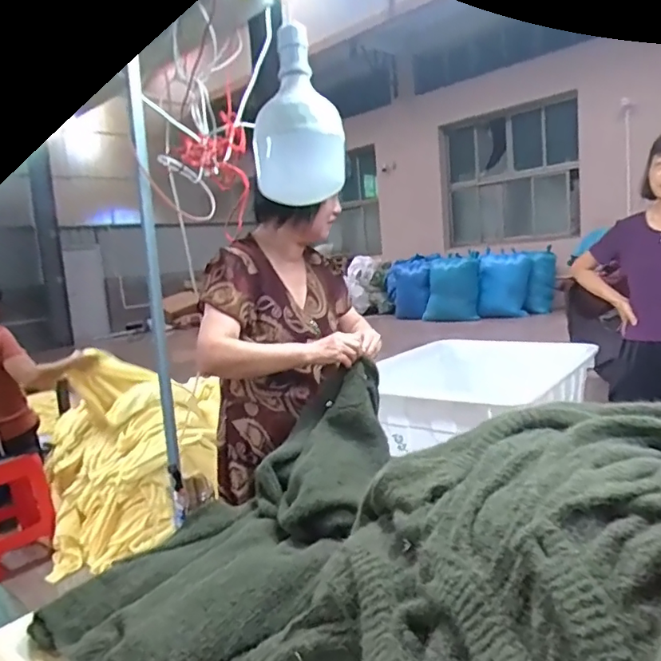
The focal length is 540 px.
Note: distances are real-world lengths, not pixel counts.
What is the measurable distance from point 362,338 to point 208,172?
55.0 cm

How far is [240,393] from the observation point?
1.206 metres

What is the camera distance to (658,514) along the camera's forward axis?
1.346 ft

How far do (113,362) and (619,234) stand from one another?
208.4 cm

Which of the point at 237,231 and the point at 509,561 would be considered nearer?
the point at 509,561

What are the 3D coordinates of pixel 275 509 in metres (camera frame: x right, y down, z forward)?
(-0.099, 0.324, 0.970)

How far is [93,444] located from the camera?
217.3 centimetres

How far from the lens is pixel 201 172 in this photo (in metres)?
1.232

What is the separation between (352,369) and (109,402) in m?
1.552

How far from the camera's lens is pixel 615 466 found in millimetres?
507

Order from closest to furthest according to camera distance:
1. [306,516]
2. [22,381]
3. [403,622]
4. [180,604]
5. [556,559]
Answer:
[556,559]
[403,622]
[180,604]
[306,516]
[22,381]

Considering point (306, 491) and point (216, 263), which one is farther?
point (216, 263)

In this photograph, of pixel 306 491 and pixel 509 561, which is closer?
pixel 509 561

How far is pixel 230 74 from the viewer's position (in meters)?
1.374

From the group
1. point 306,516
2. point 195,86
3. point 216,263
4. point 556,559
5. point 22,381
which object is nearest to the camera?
point 556,559

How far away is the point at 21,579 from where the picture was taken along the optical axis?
6.590 ft

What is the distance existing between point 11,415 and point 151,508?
0.620 m

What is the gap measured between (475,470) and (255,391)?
0.690m

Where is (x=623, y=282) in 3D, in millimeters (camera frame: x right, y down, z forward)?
(1021, -169, 1871)

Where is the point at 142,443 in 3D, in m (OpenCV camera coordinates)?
(-0.748, 0.449, 2.131)

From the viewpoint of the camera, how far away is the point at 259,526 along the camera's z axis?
3.049ft

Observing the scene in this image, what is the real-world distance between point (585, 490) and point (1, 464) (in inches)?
79.81

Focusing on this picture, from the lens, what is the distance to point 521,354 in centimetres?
229.8
